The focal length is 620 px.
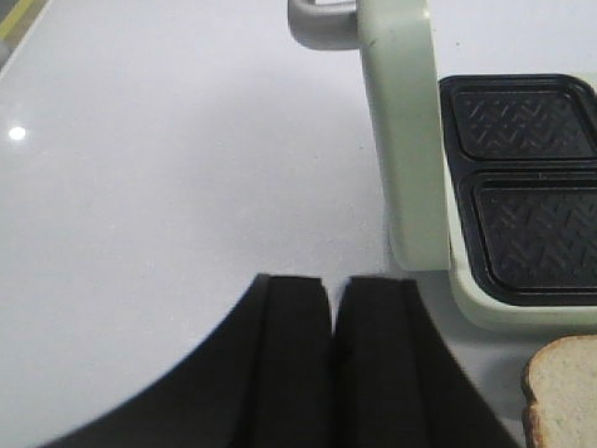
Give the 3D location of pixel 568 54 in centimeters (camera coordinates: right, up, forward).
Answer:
(29.8, 18.6, 66.1)

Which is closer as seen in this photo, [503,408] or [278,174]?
[503,408]

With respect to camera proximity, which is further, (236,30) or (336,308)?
(236,30)

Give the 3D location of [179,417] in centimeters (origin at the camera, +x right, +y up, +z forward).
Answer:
(-1.4, -2.3, 7.9)

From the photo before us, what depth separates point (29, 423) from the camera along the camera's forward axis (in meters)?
0.406

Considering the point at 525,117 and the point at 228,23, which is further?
the point at 228,23

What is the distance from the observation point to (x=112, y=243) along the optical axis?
1.660ft

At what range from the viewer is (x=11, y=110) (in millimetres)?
633

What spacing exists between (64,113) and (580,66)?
53.6 centimetres

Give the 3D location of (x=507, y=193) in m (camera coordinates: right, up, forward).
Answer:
(0.153, 0.022, 0.446)

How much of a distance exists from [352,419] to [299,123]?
0.534 metres

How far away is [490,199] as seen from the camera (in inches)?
17.38

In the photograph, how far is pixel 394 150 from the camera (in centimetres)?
28.1

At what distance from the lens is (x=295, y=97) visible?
631mm

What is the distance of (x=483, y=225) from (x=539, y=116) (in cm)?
14.2

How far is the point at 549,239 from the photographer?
0.414 metres

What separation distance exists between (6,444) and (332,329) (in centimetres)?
36.3

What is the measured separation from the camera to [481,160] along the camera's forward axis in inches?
18.39

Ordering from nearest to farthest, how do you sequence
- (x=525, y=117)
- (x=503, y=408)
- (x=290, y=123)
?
(x=503, y=408) < (x=525, y=117) < (x=290, y=123)

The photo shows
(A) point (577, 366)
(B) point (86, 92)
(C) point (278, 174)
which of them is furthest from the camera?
(B) point (86, 92)

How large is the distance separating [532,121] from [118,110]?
0.395 meters

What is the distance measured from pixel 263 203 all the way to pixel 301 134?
9.7 centimetres

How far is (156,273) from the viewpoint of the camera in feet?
1.582
